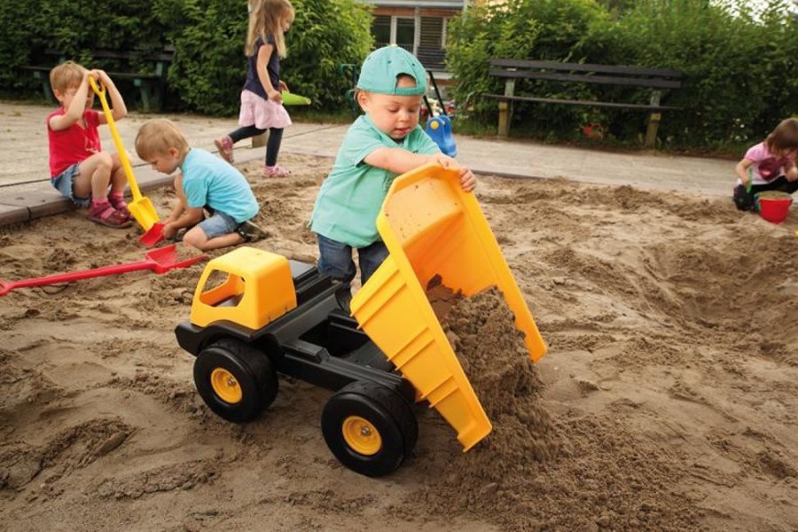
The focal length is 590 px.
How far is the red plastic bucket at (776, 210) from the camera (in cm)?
389.5
